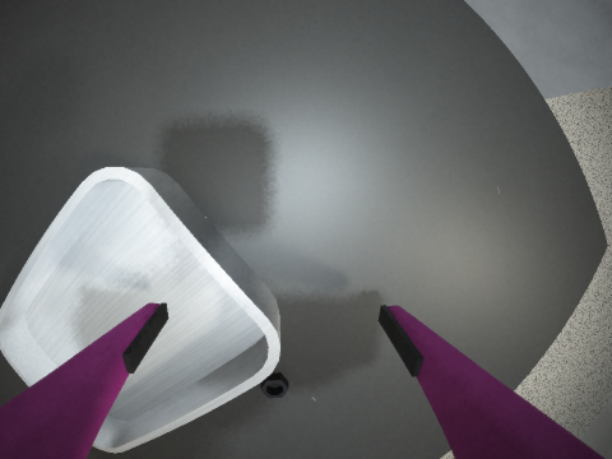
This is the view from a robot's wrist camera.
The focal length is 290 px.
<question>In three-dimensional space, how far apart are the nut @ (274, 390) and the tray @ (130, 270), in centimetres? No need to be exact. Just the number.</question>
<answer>10</answer>
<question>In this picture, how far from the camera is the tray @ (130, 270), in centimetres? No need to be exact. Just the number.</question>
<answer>12</answer>
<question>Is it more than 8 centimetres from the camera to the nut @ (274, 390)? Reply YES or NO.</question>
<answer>YES.</answer>
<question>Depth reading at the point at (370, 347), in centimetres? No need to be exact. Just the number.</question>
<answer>14</answer>
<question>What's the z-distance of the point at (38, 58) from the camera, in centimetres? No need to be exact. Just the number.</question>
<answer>10</answer>
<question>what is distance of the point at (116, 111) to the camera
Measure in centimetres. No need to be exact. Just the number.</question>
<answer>11</answer>
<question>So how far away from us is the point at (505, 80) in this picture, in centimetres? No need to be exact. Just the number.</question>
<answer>13</answer>
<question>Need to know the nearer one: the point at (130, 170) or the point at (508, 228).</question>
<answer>point at (130, 170)</answer>
